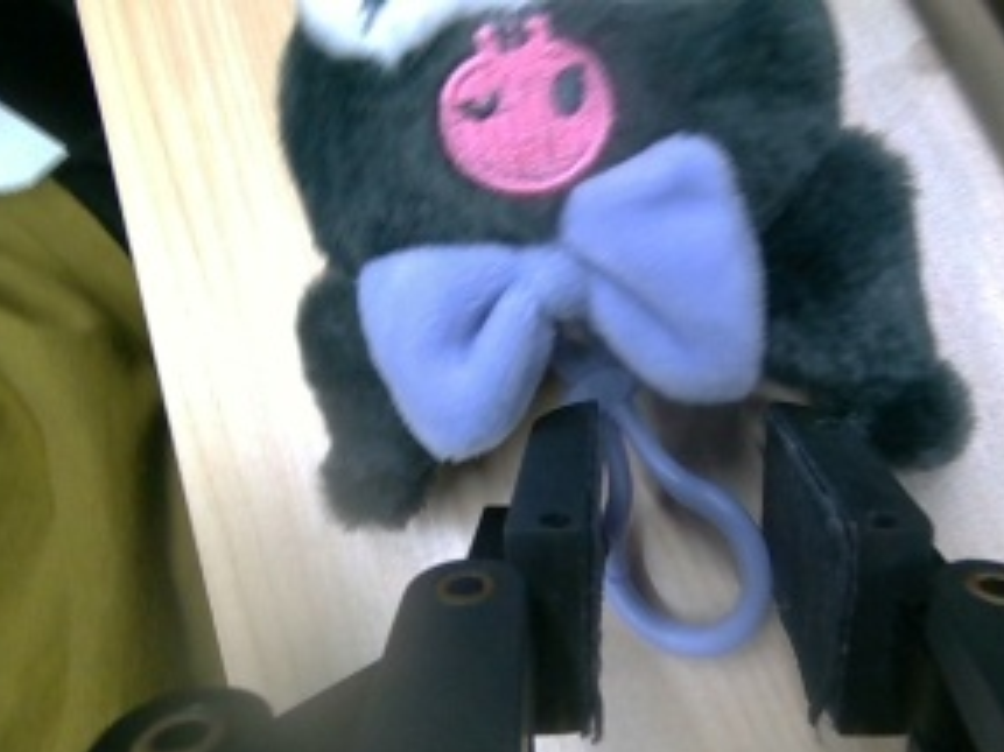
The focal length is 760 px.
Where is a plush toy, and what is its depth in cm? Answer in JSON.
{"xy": [589, 183], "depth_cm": 8.9}
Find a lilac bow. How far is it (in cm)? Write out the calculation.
Position in the image: (648, 274)
Endpoints: (378, 366), (757, 252)
Size in the image = sqrt((757 - 378)^2 + (366 - 252)^2) = 396 px
True size ≈ 5.1 cm
Distance from the camera = focal length * true size / size in the image = 760 * 5.1 / 396 = 9.8 cm
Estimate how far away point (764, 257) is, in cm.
10.2
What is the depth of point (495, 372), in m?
0.098
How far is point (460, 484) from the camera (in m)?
0.127
